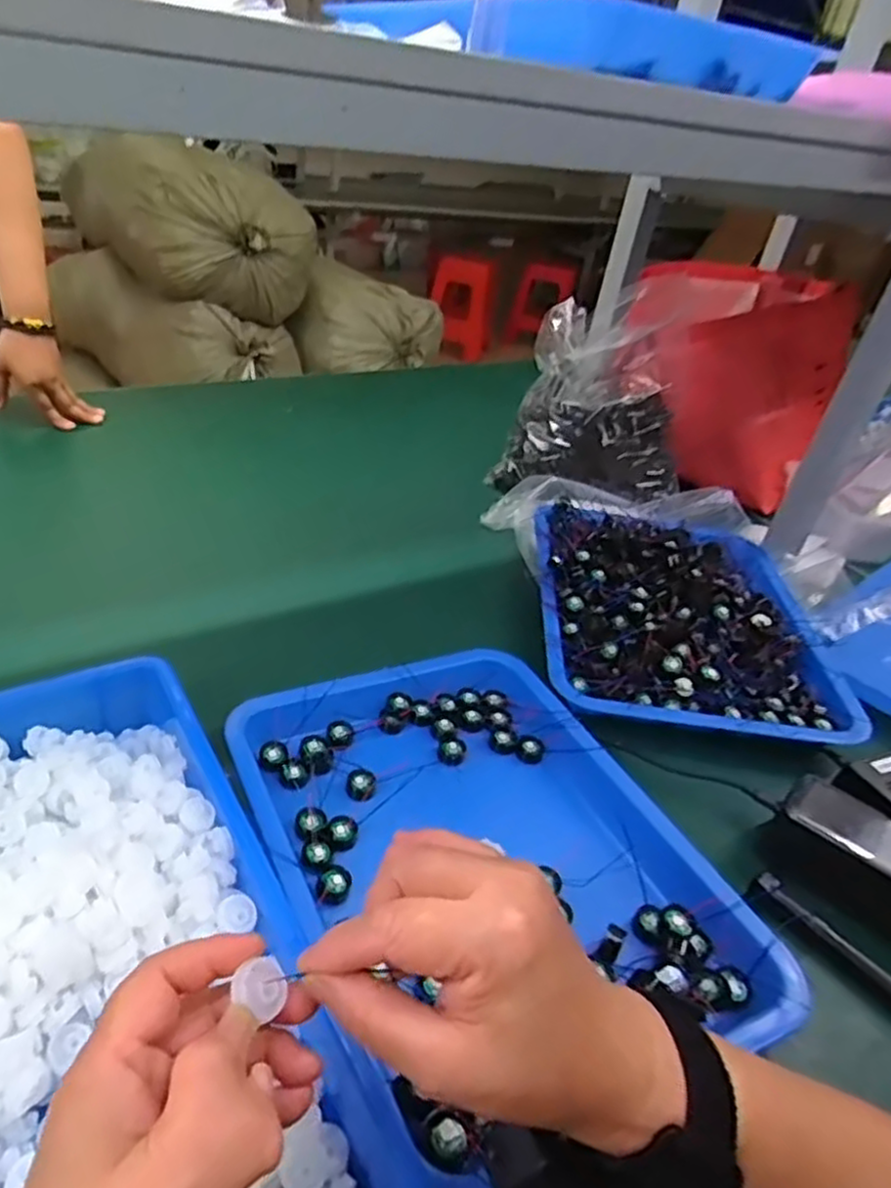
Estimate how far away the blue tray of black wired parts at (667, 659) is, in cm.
69.3
